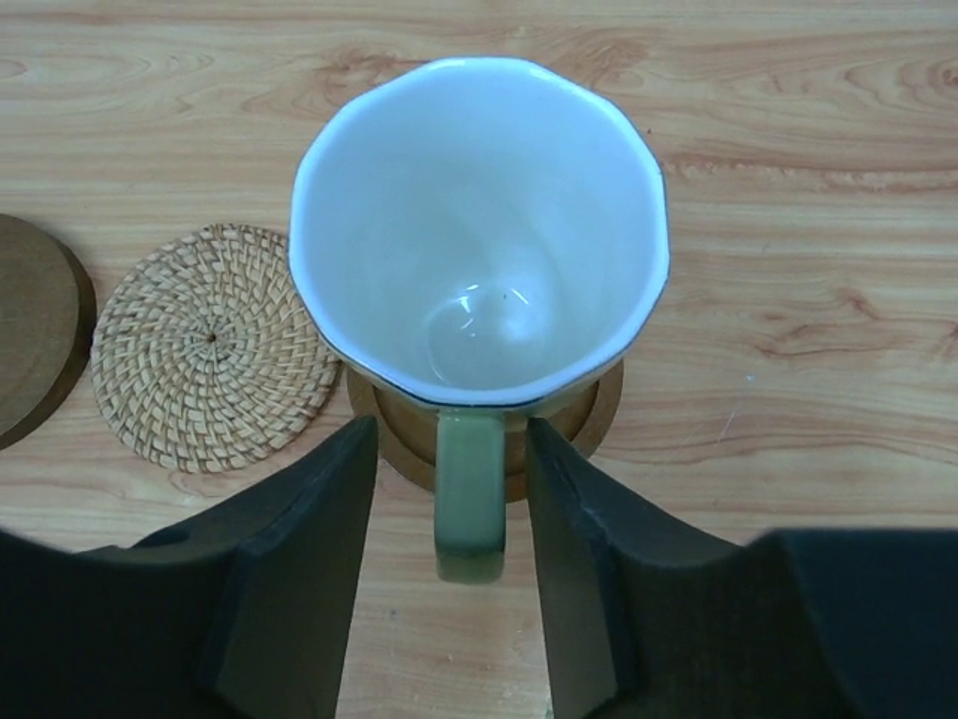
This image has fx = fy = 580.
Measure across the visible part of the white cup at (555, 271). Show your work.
Actual size ≈ 7.2 cm
Opposite edges: (360, 370), (665, 217)
Size in pixels = √((665 − 360)² + (370 − 217)²) = 341 px
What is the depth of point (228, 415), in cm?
23.6
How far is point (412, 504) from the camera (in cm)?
22.9
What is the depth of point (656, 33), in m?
0.278
